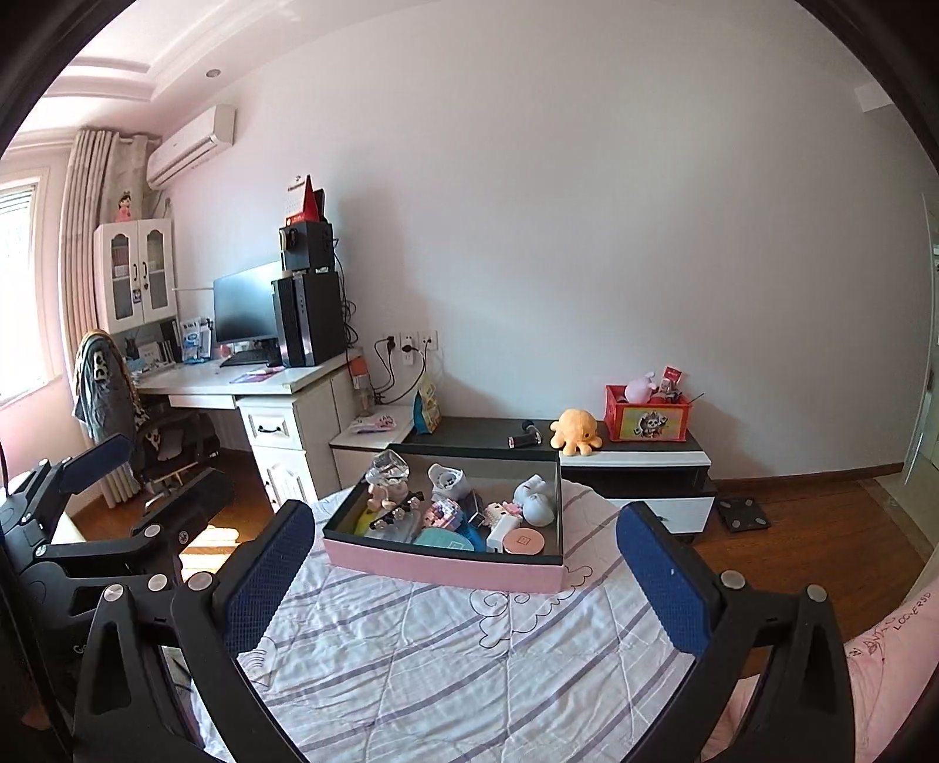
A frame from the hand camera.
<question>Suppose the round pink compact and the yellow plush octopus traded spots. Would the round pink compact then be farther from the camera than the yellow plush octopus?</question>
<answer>yes</answer>
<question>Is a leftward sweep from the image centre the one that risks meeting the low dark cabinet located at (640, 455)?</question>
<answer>no</answer>
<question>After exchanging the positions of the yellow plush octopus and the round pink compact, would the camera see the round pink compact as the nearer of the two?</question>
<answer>no</answer>
